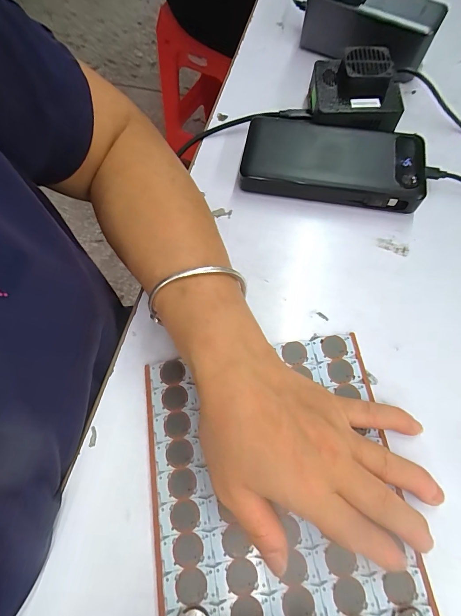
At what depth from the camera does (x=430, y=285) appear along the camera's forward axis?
28.0 cm

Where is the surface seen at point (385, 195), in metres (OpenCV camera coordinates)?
(0.132, -0.096, 0.283)

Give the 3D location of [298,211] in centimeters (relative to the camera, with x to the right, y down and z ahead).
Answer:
(6.3, -8.9, 30.6)

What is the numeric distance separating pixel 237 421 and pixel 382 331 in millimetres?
144

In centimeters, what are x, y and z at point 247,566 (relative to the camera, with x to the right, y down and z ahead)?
(1.1, 15.6, 20.3)

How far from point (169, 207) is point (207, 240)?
0.034 meters

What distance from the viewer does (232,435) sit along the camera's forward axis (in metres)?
0.189

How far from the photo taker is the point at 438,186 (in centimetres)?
30.4

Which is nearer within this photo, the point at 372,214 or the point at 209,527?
the point at 209,527

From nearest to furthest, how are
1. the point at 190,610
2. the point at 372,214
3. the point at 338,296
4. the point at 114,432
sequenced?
1. the point at 190,610
2. the point at 114,432
3. the point at 338,296
4. the point at 372,214

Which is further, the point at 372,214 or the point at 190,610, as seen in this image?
the point at 372,214

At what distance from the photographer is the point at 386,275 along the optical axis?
0.920 ft

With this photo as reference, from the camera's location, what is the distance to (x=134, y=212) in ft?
0.733

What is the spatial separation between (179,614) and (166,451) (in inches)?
3.43

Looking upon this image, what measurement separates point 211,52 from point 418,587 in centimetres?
101.5

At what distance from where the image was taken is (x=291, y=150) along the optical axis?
303 millimetres

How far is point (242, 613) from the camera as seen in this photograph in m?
0.194

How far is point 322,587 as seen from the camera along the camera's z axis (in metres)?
0.198

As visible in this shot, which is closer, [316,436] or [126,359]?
[316,436]

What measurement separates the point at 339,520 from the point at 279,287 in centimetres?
16.3

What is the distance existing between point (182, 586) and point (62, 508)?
89 mm

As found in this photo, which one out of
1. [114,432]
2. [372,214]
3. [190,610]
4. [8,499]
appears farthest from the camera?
[372,214]

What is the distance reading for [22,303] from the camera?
6.69 inches
